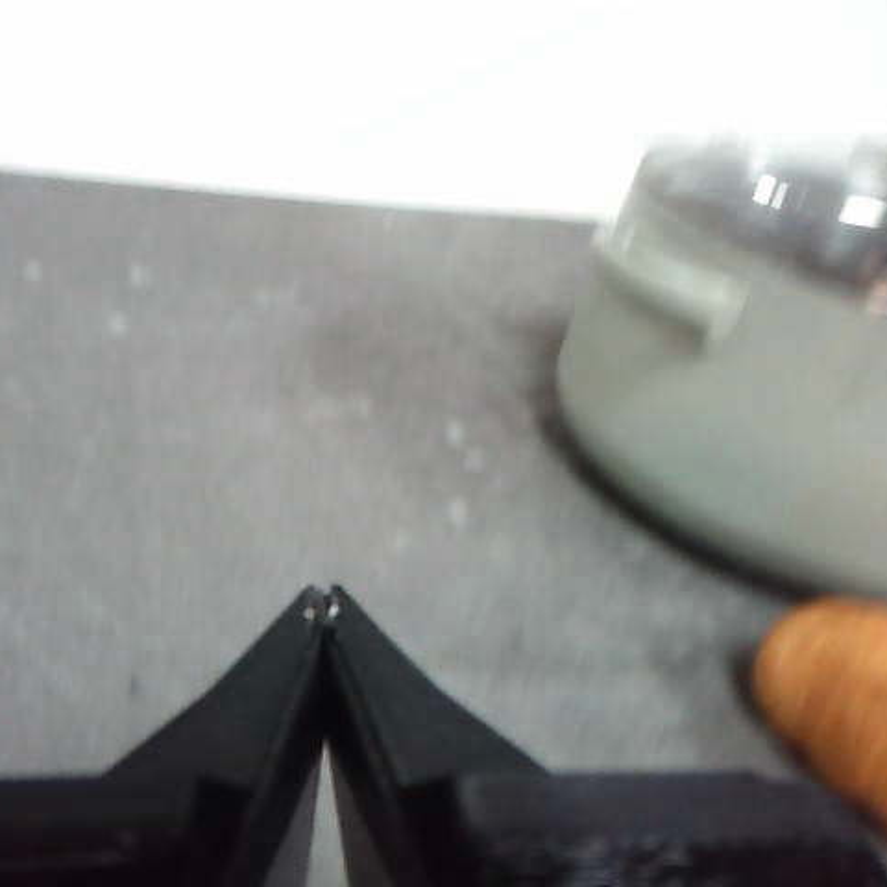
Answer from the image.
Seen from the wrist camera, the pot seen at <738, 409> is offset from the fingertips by 16.8 cm to the right.
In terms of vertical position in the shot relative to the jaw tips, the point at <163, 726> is further down.
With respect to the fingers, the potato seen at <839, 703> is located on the right.
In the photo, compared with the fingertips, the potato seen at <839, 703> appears lower.
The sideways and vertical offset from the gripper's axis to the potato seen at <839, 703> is 17.2 cm to the right and 10.7 cm down.
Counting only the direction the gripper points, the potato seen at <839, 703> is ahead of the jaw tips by 11.7 cm.
